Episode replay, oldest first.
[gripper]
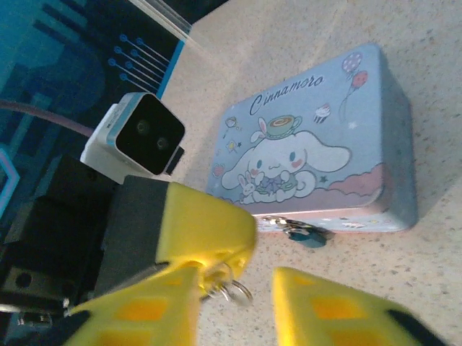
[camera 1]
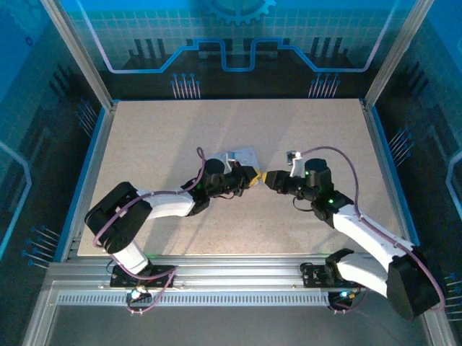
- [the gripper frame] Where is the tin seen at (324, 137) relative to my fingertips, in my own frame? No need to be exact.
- It needs 3 inches right, 0 inches up and 5 inches forward.
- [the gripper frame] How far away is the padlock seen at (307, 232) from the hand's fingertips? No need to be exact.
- It measures 6 inches.
